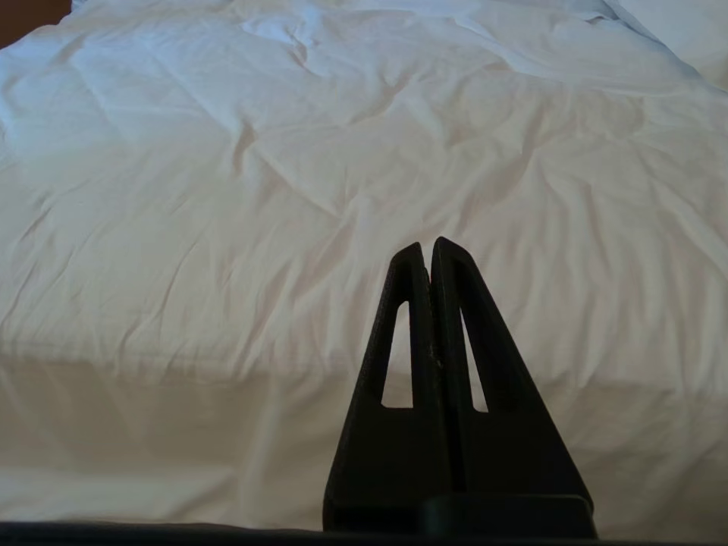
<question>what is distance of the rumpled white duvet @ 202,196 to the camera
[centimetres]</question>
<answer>47.6 cm.</answer>
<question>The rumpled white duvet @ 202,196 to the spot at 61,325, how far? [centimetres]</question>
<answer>16.3 cm.</answer>
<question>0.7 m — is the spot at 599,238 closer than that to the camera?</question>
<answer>Yes.</answer>
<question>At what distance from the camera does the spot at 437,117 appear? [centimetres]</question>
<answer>56.7 cm.</answer>
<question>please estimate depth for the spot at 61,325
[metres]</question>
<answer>0.403 m.</answer>
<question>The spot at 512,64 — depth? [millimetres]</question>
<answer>673 mm.</answer>
